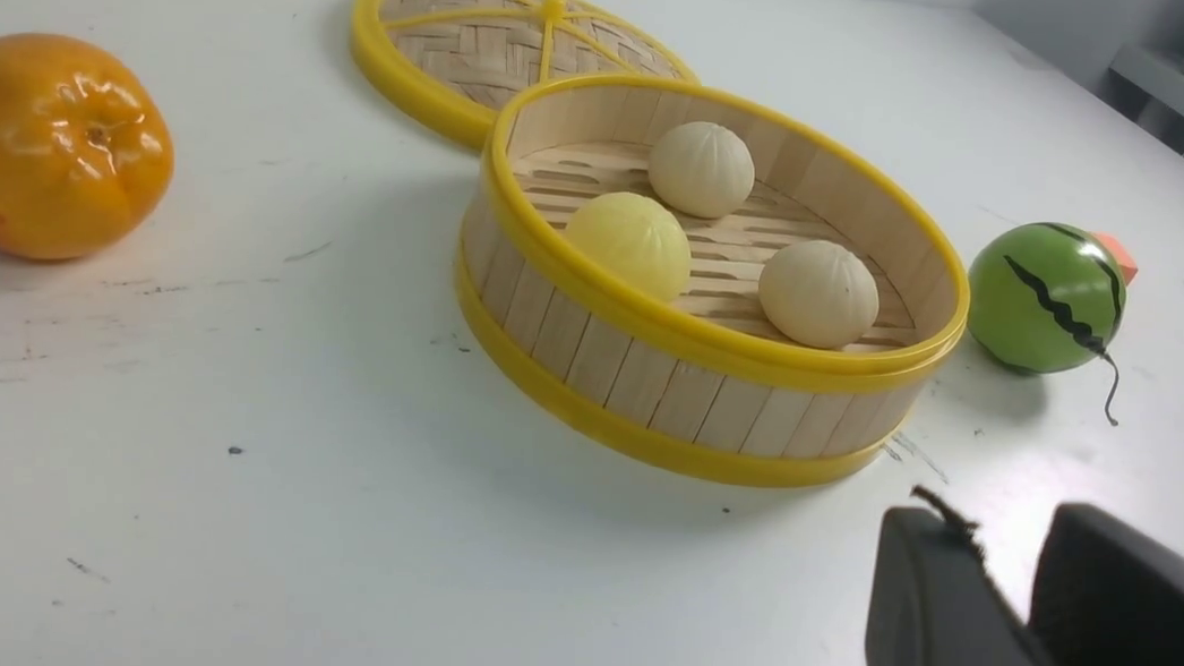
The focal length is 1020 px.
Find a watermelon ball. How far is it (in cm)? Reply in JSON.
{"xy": [1048, 285], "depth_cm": 48.7}
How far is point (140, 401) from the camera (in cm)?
34.0
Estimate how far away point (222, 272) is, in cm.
40.3
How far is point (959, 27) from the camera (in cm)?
108.2
